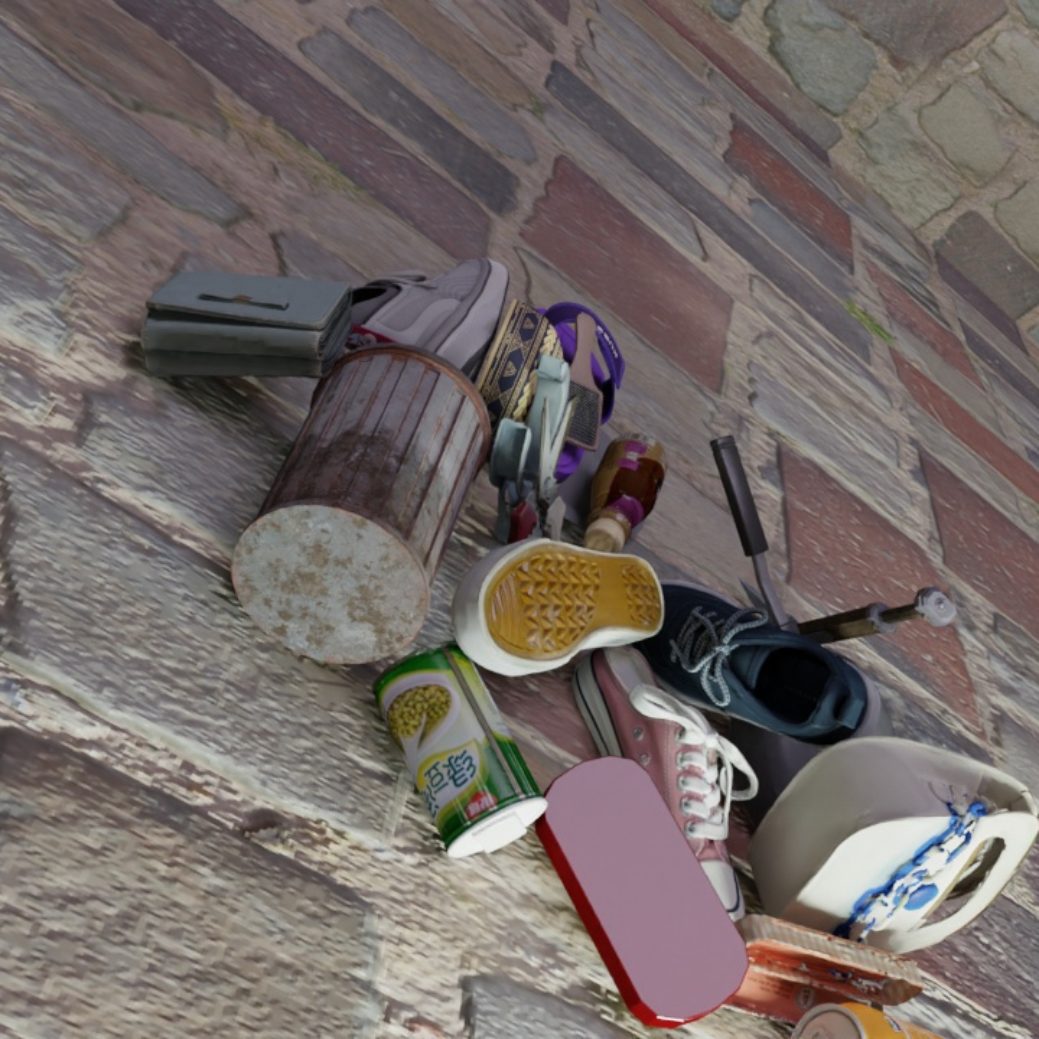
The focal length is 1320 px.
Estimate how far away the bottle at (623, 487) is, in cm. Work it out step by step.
Opposite edges: (644, 436), (601, 551)
Actual span across the view ≈ 10.6 cm
Span in the image = √((644 − 601)² + (551 − 436)²) = 123 px
Depth = focal length × actual span ÷ span in the image = 1320 × 10.6 ÷ 123 = 113.8 cm
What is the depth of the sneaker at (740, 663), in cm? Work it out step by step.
Opposite edges: (637, 645), (862, 732)
Actual span across the view ≈ 18.0 cm
Span in the image = √((862 − 637)² + (732 − 645)²) = 241 px
Depth = focal length × actual span ÷ span in the image = 1320 × 18.0 ÷ 241 = 98.6 cm
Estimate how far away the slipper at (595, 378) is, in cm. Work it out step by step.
Opposite edges: (554, 303), (567, 478)
Actual span across the view ≈ 15.9 cm
Span in the image = √((567 − 554)² + (478 − 303)²) = 175 px
Depth = focal length × actual span ÷ span in the image = 1320 × 15.9 ÷ 175 = 119.9 cm
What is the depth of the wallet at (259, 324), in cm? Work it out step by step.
Opposite edges: (143, 322), (349, 327)
Actual span across the view ≈ 14.3 cm
Span in the image = √((349 − 143)² + (327 − 322)²) = 206 px
Depth = focal length × actual span ÷ span in the image = 1320 × 14.3 ÷ 206 = 91.6 cm
